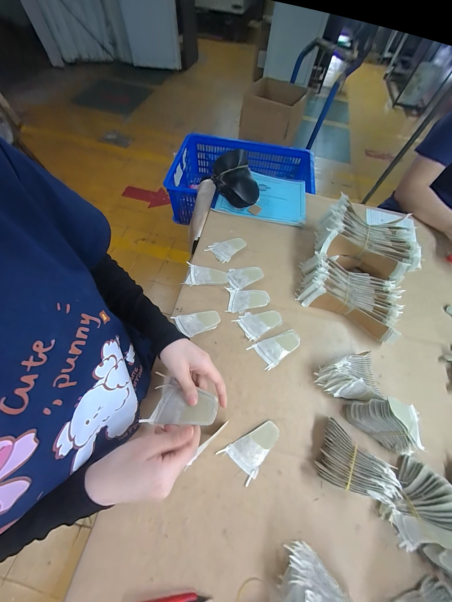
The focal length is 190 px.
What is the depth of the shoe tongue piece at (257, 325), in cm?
46.0
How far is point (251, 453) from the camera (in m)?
0.35
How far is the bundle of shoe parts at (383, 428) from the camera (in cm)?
34.9
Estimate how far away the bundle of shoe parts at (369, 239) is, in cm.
52.0
